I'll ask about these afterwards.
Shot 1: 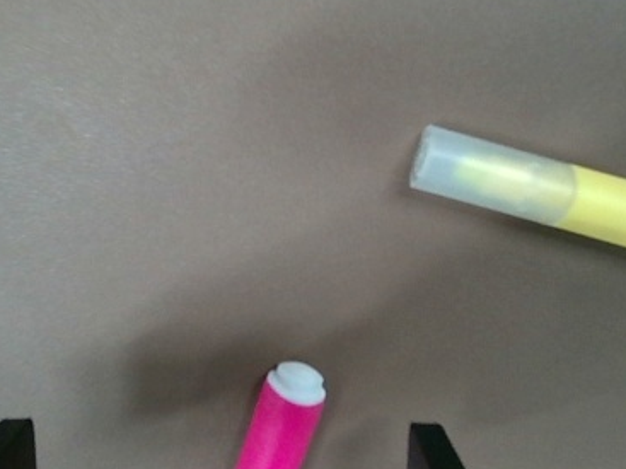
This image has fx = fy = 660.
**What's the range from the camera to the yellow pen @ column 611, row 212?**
approx. 6.3 in

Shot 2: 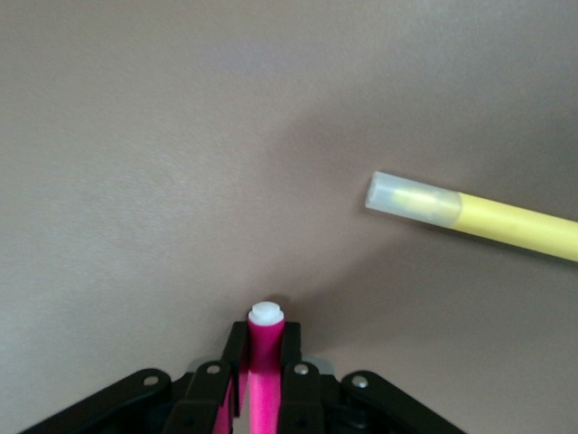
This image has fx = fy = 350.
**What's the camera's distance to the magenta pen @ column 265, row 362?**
approx. 5.9 in

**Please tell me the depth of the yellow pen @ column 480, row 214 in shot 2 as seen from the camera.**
approx. 5.7 in

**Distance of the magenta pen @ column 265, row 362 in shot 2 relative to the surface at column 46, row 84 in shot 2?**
approx. 6.2 in

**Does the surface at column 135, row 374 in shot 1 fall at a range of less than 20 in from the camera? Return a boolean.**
true

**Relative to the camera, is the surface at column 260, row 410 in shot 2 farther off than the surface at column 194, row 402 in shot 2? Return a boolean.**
true

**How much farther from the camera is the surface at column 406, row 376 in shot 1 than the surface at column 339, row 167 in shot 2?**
1.0 in

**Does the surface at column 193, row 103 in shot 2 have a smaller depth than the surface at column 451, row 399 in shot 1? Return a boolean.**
true

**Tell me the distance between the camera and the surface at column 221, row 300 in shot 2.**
approx. 6.5 in

